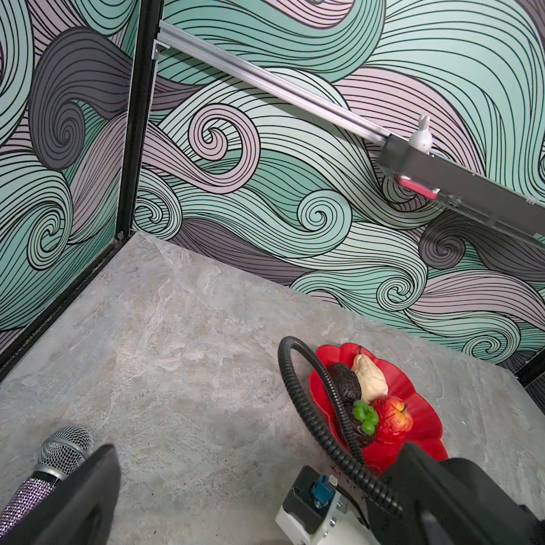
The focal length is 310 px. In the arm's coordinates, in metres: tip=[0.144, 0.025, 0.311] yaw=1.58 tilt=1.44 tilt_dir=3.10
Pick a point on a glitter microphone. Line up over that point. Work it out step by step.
Glitter microphone: at (53, 467)
Where the gripper would land: below the picture
Error right in the picture ~ -0.107 m
Error up in the picture ~ 0.103 m
Picture right, in the arm's axes = (cos(yaw), sin(yaw)) = (cos(1.58), sin(1.58)) = (-0.009, 1.000)
Picture up, in the arm's axes = (-sin(yaw), cos(yaw)) = (-1.000, -0.009)
Move = error right * picture right + error up * picture up = -0.107 * (-0.009, 1.000) + 0.103 * (-1.000, -0.009) = (-0.102, -0.108) m
Goal = tip + move = (0.144, 0.025) + (-0.102, -0.108) = (0.042, -0.083) m
Length of the move = sqrt((-0.102)**2 + (-0.108)**2) = 0.149 m
Lined up before the move (within 0.02 m)? 0.149 >= 0.02, so no
